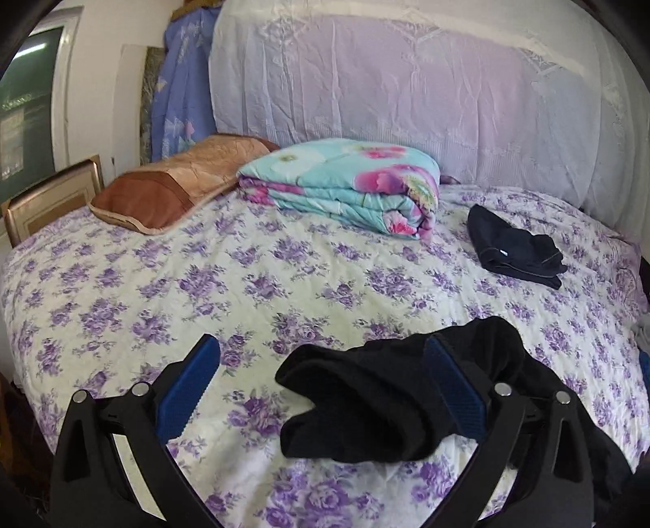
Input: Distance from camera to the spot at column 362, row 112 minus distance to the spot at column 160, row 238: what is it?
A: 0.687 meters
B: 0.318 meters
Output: B: 0.318 meters
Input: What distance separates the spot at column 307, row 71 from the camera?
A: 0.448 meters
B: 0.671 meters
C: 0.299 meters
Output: B: 0.671 meters
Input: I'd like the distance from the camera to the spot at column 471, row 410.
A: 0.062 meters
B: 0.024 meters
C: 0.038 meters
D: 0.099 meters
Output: A: 0.062 meters
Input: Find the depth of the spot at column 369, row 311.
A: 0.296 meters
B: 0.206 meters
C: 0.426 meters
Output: A: 0.296 meters
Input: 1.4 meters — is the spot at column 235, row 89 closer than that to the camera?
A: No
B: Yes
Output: B: Yes
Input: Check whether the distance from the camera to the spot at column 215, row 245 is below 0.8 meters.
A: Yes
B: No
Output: A: Yes
